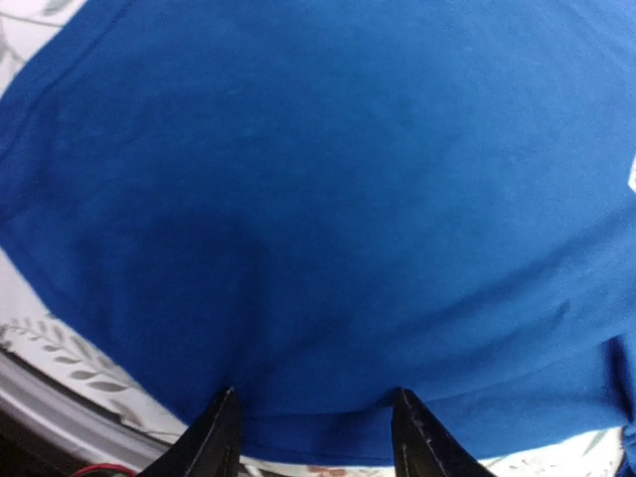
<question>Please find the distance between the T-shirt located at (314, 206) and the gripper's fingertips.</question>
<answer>5.9 cm</answer>
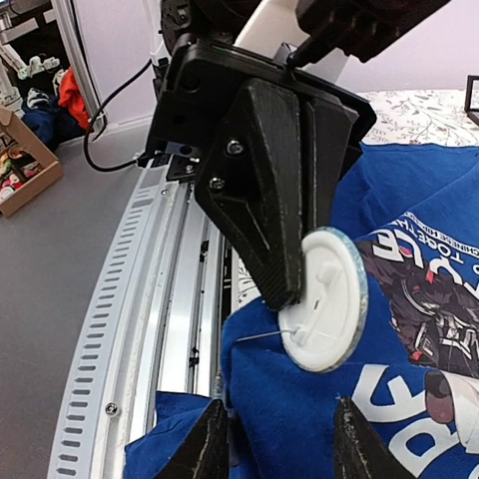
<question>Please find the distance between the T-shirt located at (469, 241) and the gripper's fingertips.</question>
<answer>27.1 cm</answer>
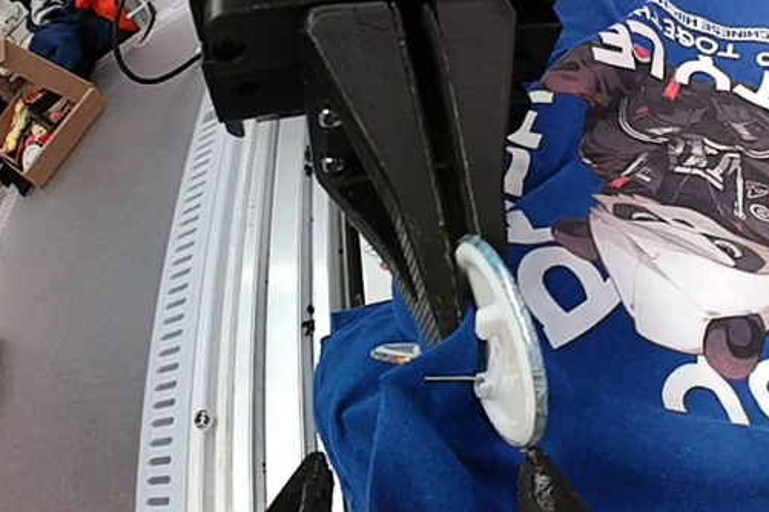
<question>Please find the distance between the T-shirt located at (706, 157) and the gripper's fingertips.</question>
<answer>19.6 cm</answer>
